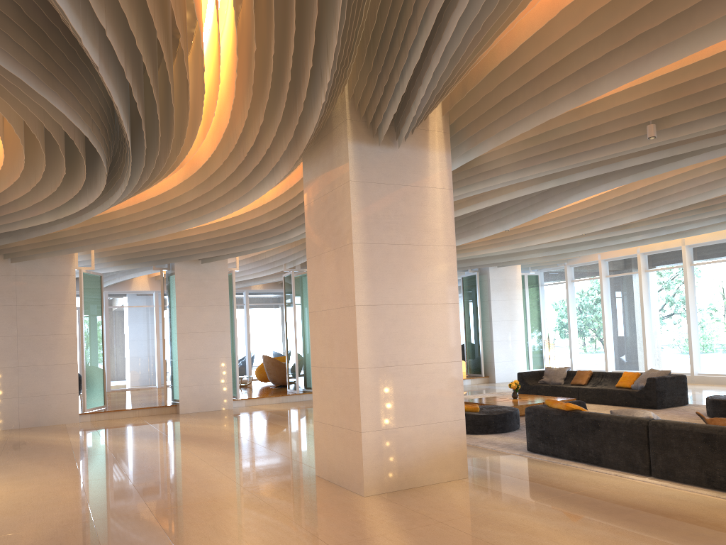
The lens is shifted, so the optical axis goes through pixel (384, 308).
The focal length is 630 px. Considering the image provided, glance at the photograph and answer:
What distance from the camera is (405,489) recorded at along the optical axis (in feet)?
20.9

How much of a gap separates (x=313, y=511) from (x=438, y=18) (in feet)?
13.8

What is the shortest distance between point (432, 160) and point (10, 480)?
21.2ft

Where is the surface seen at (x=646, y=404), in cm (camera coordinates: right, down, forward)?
(476, 173, 1141)

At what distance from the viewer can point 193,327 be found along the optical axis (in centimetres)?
1483

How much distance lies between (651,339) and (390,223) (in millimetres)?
13037

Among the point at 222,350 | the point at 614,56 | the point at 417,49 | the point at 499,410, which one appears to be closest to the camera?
the point at 417,49

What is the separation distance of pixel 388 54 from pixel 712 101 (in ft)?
10.8

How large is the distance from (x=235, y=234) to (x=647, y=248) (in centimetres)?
1098

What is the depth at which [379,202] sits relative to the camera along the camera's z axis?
6.44 meters

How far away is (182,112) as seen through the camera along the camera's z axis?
23.2ft

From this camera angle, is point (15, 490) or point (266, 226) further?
point (266, 226)

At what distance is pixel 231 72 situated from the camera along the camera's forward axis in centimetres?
624

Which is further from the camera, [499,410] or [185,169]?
[499,410]

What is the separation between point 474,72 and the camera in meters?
6.05

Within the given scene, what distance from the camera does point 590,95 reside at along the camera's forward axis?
5.41 meters

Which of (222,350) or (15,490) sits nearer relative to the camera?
(15,490)

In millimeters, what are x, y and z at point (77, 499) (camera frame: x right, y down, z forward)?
(-3245, 2009, 6642)

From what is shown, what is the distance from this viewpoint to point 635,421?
254 inches

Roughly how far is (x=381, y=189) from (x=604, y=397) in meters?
7.82

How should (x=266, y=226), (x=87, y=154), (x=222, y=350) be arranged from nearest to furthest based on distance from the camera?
(x=87, y=154)
(x=266, y=226)
(x=222, y=350)

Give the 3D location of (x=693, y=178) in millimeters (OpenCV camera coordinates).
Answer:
(4852, -2050, 9897)

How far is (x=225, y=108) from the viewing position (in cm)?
686
